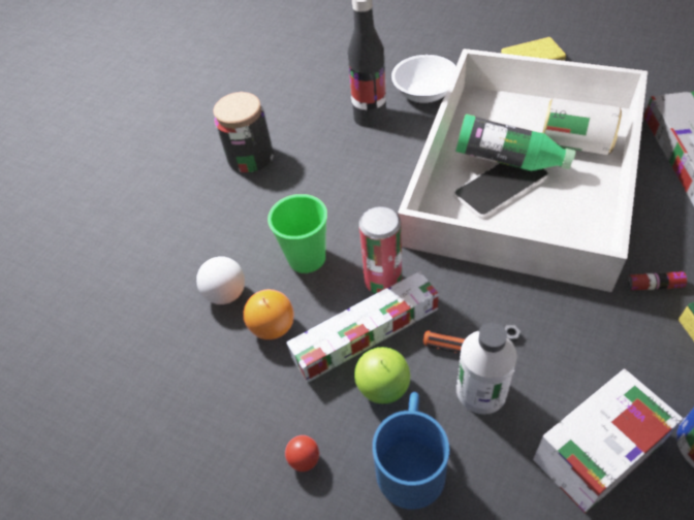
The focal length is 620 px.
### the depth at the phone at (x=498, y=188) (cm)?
96.7

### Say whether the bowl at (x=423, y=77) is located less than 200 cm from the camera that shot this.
Yes.

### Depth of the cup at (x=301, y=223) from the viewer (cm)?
91.2

